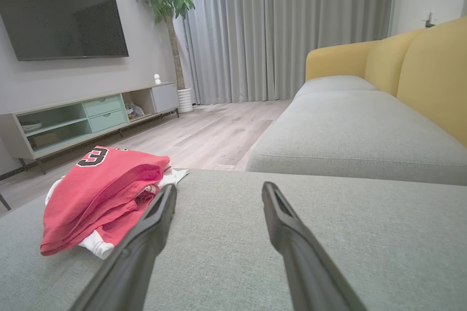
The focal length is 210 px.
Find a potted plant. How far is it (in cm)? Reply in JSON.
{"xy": [165, 12], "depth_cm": 291.6}
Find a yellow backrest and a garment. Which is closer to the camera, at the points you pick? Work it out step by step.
Yellow backrest: pixel (446, 80), depth ≈ 68.5 cm
Garment: pixel (100, 198), depth ≈ 29.8 cm
Compare the depths: 29.8 < 68.5
Closer to the camera: garment
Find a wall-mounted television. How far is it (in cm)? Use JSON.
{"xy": [59, 29], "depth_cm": 186.7}
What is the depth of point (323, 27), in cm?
286.1
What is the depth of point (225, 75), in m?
3.685
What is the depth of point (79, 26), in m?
2.024
